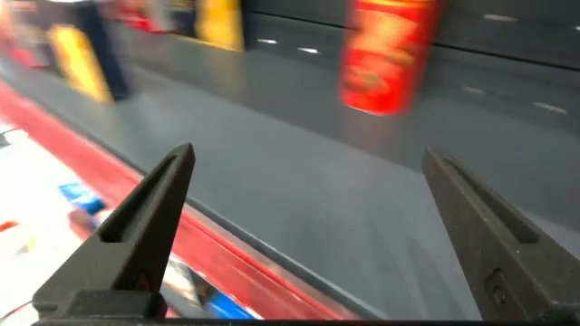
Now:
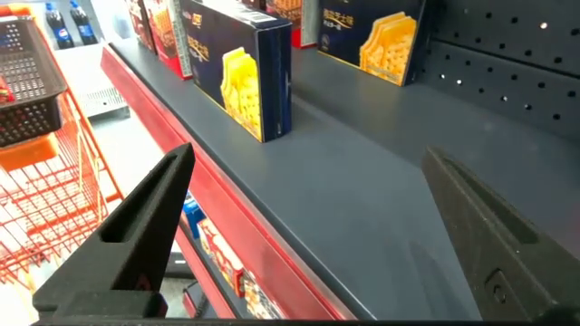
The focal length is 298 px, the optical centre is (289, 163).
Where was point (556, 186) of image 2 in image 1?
[334, 101]
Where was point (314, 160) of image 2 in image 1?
[155, 112]
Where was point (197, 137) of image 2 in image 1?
[50, 111]
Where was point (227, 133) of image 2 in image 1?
[80, 104]
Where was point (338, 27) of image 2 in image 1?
[186, 10]
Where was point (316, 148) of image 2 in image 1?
[159, 104]
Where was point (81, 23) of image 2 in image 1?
out of view
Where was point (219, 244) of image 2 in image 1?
hidden
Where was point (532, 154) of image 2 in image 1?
[325, 84]
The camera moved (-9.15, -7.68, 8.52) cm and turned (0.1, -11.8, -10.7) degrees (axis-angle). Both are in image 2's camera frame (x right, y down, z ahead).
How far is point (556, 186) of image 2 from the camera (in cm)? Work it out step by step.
In image 1: (334, 101)
Lens distortion: small
Without the rotation = (334, 101) rotated by (-0.1, 11.8, 10.7) degrees = (411, 114)
Parallax in x = 411 − 556 = -145 px
Pixels from centre = 411 − 289 = 122 px
Depth = (focal length × move right − pixels from centre × move ahead) ÷ parallax = (298 × (-9.15) − 122 × 8.52) ÷ (-145) = (-2726.7 − 1039.44) ÷ (-145) = -3766.14 ÷ (-145) = 26.0 cm
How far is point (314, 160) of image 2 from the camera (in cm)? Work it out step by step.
In image 1: (155, 112)
Lens distortion: small
Without the rotation = (155, 112) rotated by (-0.1, 11.8, 10.7) degrees = (234, 99)
Parallax in x = 234 − 314 = -80 px
Pixels from centre = 234 − 289 = -55 px
Depth = (focal length × move right − pixels from centre × move ahead) ÷ parallax = (298 × (-9.15) − (-55) × 8.52) ÷ (-80) = (-2726.7 − (-468.6)) ÷ (-80) = -2258.1 ÷ (-80) = 28.2 cm
